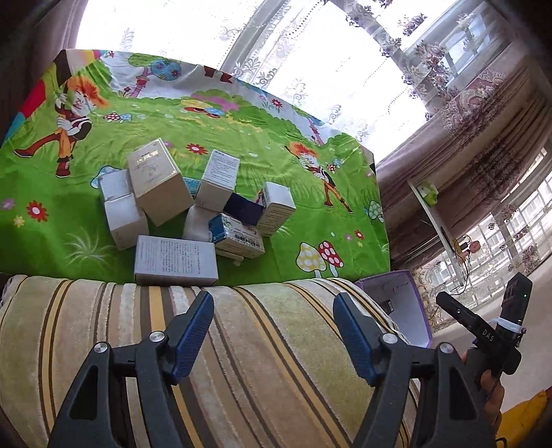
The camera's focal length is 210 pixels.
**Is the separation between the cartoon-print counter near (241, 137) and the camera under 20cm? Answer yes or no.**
No

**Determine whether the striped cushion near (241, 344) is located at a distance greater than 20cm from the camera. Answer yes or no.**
No

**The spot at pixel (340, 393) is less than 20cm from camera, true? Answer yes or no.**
Yes

